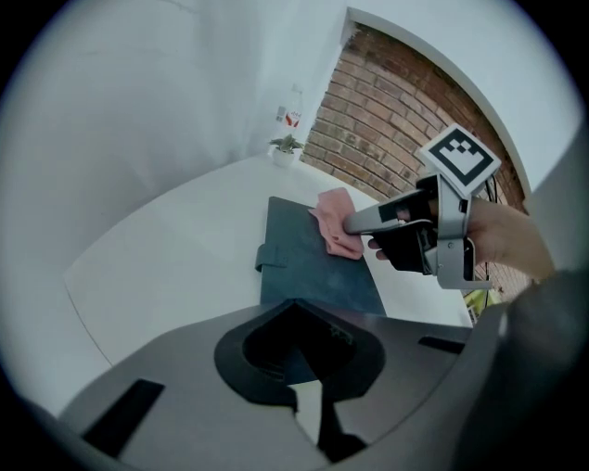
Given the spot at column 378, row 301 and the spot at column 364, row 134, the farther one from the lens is the spot at column 364, row 134.
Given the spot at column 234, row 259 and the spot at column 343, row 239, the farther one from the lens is the spot at column 343, row 239.
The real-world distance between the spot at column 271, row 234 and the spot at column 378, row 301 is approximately six inches.
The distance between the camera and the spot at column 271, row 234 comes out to six inches.
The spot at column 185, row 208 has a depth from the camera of six inches.
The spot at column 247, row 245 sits six inches from the camera.
